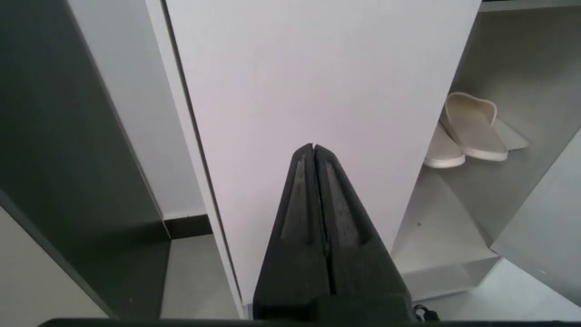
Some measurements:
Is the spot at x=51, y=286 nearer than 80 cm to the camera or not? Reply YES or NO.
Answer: YES
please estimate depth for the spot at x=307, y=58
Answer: 21.4 cm
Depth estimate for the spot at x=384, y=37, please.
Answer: 21.5 cm
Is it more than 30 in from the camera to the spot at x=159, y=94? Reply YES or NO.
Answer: NO
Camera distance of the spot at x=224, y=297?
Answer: 56.5 cm
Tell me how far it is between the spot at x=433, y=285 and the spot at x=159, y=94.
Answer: 57.9 cm
